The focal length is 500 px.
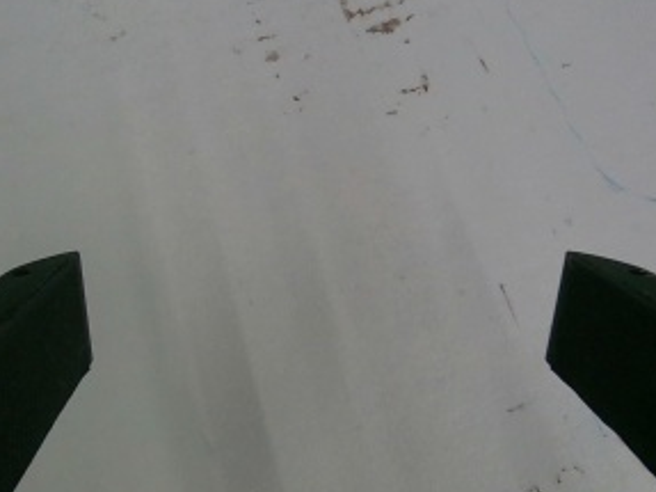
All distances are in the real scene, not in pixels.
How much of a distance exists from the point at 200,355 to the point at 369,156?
104mm

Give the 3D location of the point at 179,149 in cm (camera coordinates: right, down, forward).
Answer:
(-6.0, -3.9, 19.5)

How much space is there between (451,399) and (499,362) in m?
0.024

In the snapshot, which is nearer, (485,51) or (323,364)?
(323,364)

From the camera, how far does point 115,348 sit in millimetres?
171

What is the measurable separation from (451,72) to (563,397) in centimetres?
14.1

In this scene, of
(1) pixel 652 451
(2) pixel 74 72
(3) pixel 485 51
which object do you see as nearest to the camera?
(1) pixel 652 451

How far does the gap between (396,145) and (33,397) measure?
0.172 metres

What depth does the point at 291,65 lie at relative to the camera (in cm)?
21.4

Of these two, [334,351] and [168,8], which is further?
[168,8]

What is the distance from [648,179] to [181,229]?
19.8 cm

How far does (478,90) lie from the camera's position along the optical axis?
0.226 metres

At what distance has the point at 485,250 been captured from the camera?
0.205 m

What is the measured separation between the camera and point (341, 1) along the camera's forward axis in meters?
0.228

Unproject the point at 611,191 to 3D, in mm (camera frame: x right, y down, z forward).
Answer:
(119, -23, 223)

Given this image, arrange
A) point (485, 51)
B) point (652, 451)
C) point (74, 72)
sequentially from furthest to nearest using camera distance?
1. point (485, 51)
2. point (74, 72)
3. point (652, 451)

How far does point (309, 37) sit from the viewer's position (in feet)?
0.721

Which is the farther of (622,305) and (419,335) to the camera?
(419,335)

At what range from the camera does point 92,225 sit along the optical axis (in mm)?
181

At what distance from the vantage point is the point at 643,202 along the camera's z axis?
224mm

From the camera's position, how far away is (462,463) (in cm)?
18.1

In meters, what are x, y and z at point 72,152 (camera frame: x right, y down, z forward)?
(-0.102, -0.037, 0.187)

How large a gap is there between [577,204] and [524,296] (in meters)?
0.048
